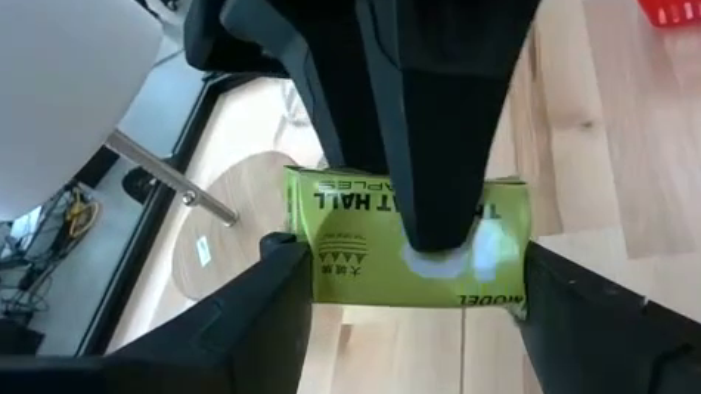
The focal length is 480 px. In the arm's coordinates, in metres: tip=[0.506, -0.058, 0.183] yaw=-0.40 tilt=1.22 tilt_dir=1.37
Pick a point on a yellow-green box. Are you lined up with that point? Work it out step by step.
Yellow-green box: pixel (403, 239)
Going straight down, the gripper lands at: (414, 258)
Gap right in the picture ≈ 0.002 m
Gap up in the picture ≈ -0.003 m
Picture right, in the arm's axes = (cos(yaw), sin(yaw)) = (cos(-0.40), sin(-0.40)) = (0.921, -0.389)
Picture up, in the arm's axes = (-sin(yaw), cos(yaw)) = (0.389, 0.921)
Move = gap right * picture right + gap up * picture up = 0.002 * (0.921, -0.389) + (-0.003) * (0.389, 0.921) = (0.001, -0.004) m
New position = tip + move = (0.506, -0.058) + (0.001, -0.004) = (0.507, -0.062) m
Length of the move = sqrt(0.001^2 + (-0.004)^2) = 0.004 m
Lined up (within 0.02 m)? 0.004 < 0.02, so yes
